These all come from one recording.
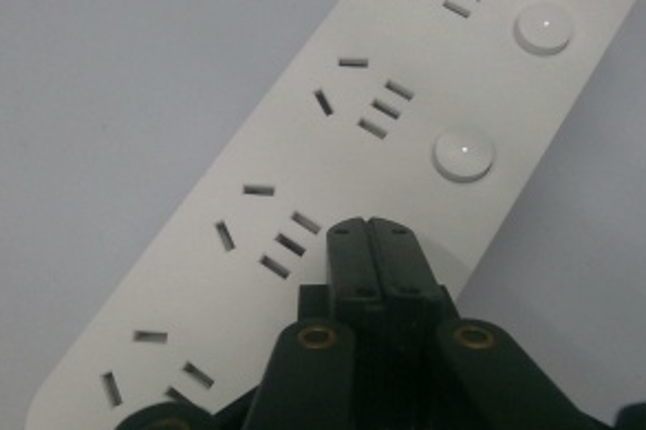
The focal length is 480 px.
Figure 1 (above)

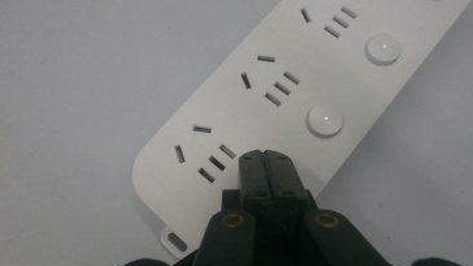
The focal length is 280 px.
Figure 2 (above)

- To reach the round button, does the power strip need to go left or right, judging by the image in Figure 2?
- Right.
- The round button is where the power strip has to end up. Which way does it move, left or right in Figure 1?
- Right.
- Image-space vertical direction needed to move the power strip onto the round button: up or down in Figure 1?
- Up.
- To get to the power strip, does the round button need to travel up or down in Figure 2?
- Down.
